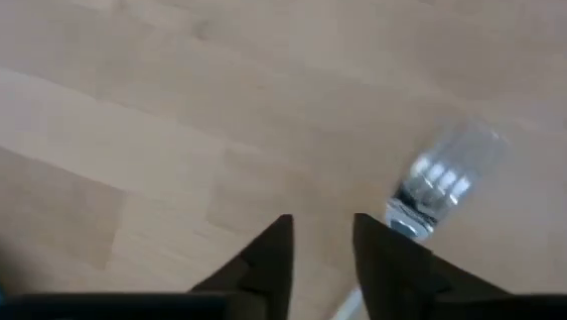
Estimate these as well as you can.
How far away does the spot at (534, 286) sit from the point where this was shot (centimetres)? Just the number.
15.7
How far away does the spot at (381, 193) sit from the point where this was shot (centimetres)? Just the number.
16.9
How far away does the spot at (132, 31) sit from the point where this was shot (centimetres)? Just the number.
19.2
